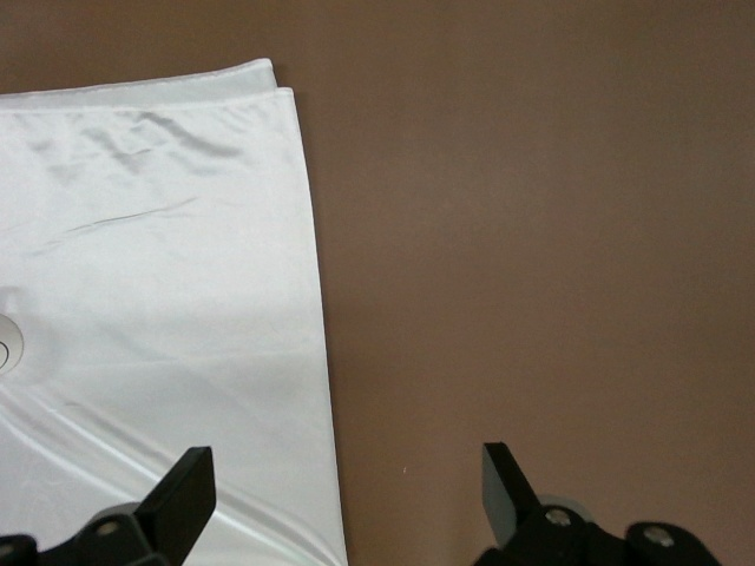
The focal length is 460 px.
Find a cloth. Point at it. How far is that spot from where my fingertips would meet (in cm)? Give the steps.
Where the fingertips would meet: at (350, 451), depth ≈ 16.4 cm
Cloth: at (161, 282), depth ≈ 60.9 cm
Forward = object depth − fingertip depth = 60.9 − 16.4 = 44.5 cm
Right of the fingertips ≈ -28.3 cm
Down from the fingertips ≈ -6.3 cm
Distance = √(forward² + right² + down²) = √(44.5² + (-28.3)² + (-6.3)²) = 53.1 cm
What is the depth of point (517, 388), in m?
0.629
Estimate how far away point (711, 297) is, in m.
0.619
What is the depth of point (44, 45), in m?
0.578
